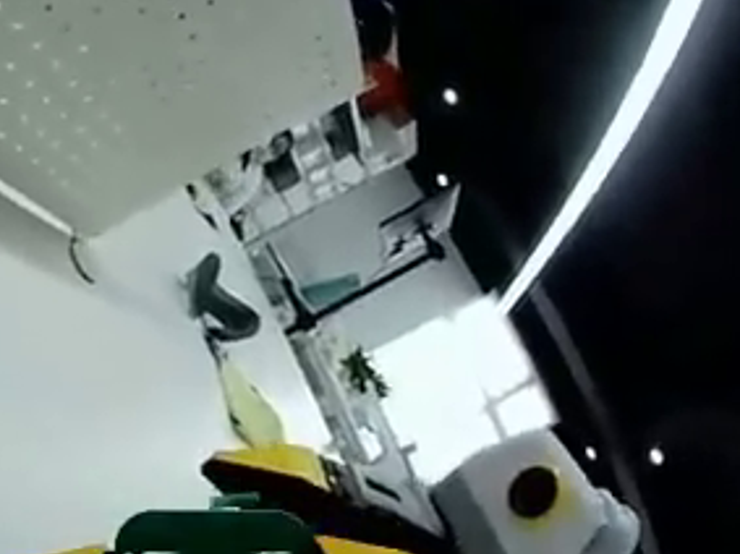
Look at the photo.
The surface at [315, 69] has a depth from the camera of 529 millimeters.
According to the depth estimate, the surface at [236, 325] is 969 millimeters from the camera.
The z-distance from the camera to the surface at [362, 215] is 5620 millimeters.
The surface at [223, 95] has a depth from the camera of 491 millimeters.
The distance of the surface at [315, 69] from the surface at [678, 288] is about 3492 millimeters.
